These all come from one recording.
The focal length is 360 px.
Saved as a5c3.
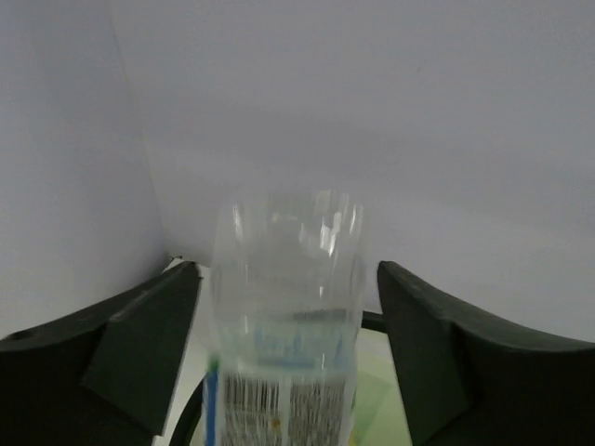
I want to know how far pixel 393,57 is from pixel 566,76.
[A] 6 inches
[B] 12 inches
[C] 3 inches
A
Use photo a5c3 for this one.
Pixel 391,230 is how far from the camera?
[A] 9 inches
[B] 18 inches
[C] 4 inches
B
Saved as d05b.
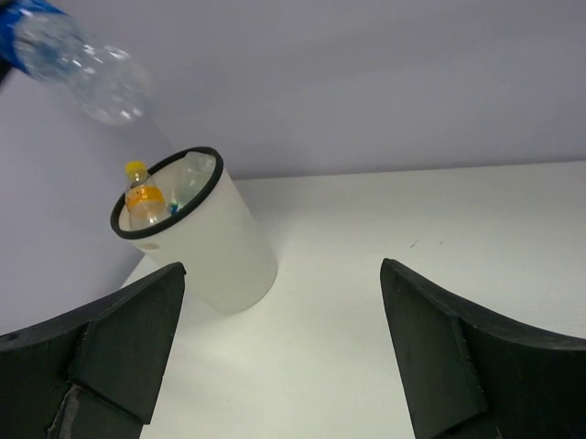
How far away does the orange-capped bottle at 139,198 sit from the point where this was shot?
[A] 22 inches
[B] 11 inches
A
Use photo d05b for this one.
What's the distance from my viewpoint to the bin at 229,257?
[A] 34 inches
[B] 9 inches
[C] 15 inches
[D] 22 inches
D
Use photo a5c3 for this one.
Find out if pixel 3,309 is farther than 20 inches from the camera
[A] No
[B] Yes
A
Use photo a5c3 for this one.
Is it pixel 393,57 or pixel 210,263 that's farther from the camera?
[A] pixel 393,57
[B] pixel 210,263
B
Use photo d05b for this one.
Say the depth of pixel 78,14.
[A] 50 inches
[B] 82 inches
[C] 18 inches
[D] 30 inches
D
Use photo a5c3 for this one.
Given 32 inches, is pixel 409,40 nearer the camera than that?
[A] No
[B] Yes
B
